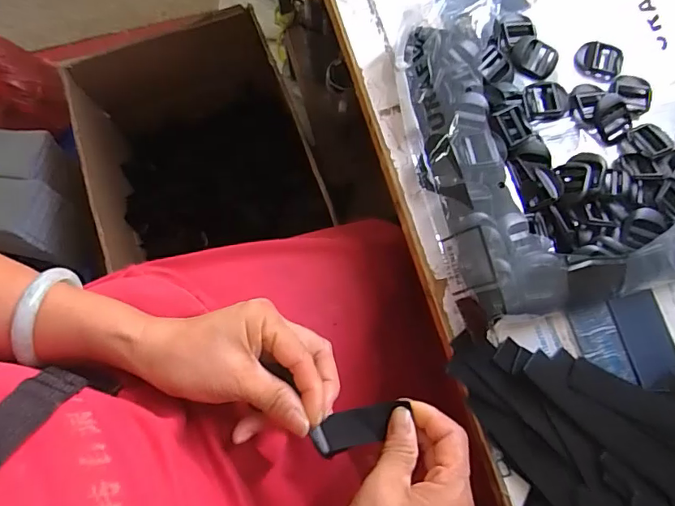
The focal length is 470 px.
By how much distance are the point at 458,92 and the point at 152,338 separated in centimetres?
29.1

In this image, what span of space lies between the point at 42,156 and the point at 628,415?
94.7cm

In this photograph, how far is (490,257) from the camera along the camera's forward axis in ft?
1.108

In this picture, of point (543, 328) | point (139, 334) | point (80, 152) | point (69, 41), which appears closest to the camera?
point (139, 334)

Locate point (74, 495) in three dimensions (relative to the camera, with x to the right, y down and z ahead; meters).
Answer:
(-0.127, 0.117, 0.230)

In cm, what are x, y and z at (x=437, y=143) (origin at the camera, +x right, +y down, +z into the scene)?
(7.9, -8.6, 37.2)

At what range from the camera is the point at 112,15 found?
1320mm

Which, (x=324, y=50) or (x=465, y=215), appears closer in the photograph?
(x=465, y=215)

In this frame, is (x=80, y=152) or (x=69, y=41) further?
(x=69, y=41)

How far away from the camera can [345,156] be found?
0.960m

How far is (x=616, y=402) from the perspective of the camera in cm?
32.6

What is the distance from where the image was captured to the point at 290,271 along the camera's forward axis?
0.426m

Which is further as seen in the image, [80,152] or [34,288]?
[80,152]

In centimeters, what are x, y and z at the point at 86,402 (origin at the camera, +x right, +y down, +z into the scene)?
(-14.6, 8.7, 27.5)

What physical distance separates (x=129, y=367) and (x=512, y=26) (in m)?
0.412

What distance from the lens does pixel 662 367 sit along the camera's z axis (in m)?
0.347

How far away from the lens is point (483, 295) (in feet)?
1.093

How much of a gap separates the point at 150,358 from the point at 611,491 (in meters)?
0.303

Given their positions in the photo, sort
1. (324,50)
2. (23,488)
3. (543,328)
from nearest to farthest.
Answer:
(23,488), (543,328), (324,50)

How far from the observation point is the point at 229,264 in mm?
434

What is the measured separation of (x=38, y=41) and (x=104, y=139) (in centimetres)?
68.4

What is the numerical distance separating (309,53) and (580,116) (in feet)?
2.306

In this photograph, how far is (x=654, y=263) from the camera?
345 mm
